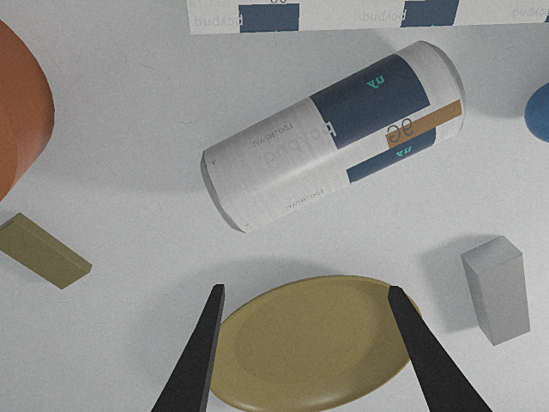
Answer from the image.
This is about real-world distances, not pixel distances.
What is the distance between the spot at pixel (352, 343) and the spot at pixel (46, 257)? approx. 27.0cm
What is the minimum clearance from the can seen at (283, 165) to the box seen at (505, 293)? approx. 14.4cm
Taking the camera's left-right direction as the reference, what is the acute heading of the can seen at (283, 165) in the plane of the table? approx. 25°
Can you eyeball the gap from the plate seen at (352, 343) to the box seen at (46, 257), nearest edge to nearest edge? approx. 10.1cm
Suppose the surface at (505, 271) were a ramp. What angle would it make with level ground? approx. 0°
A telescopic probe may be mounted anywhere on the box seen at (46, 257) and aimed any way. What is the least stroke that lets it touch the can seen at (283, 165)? approx. 11.4cm
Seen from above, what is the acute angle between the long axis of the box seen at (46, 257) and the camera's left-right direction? approx. 59°
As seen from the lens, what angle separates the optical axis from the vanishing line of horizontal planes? approx. 55°
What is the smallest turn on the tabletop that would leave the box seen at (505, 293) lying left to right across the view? approx. 63°
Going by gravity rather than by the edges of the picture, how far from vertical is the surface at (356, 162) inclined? approx. 83°
